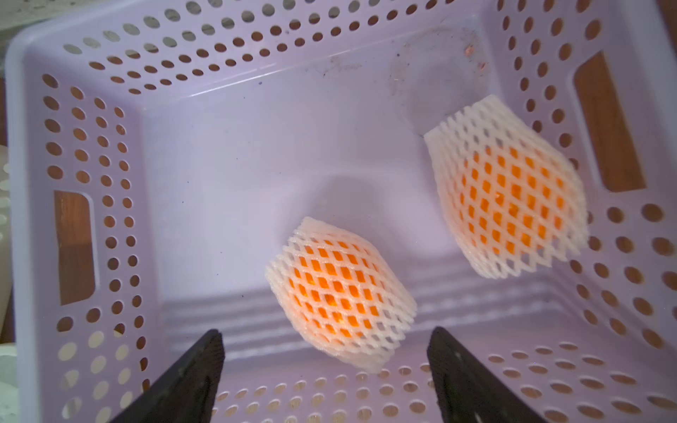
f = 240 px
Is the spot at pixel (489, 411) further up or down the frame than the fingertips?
down
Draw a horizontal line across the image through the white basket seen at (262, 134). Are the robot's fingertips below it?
yes
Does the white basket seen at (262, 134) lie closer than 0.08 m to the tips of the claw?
no
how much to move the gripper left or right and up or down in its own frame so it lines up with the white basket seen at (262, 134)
0.057 m to the left; 0.049 m up
